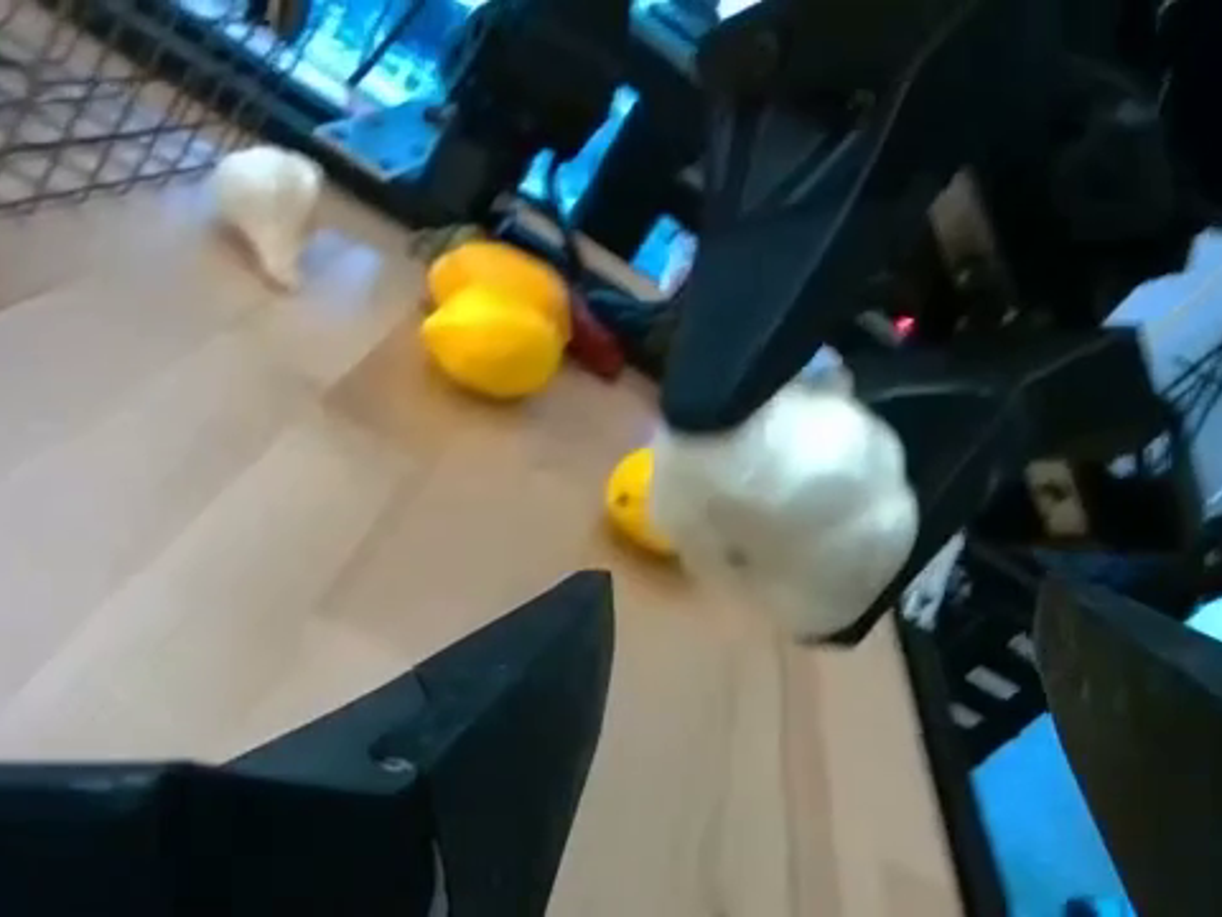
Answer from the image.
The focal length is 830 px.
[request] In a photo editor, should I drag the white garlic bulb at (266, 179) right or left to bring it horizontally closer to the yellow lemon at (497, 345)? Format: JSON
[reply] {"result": "right"}
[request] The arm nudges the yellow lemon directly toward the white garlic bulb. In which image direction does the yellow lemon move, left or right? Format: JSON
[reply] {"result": "left"}
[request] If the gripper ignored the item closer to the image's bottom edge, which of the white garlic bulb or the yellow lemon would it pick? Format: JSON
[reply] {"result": "the white garlic bulb"}
